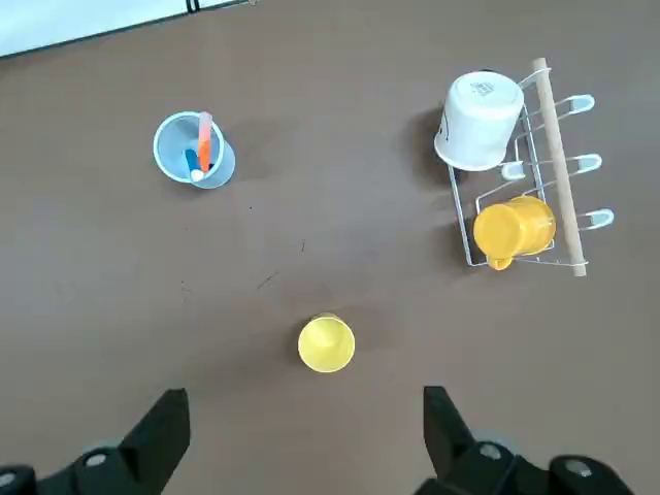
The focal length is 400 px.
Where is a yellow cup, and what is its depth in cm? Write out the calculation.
Pixel: (325, 344)
Edges: (306, 365), (347, 324)
Size in the image = sqrt((347 - 306)^2 + (365 - 324)^2) = 58 px
True size: about 8.4 cm
Distance from the camera = focal length * true size / size in the image = 400 * 8.4 / 58 = 57.9 cm
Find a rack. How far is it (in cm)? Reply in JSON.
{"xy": [564, 175], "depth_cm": 44.3}
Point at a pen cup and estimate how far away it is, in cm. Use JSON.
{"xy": [192, 143], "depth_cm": 56.6}
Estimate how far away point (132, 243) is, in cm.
60.9
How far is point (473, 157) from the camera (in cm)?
49.5
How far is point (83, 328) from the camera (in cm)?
61.2
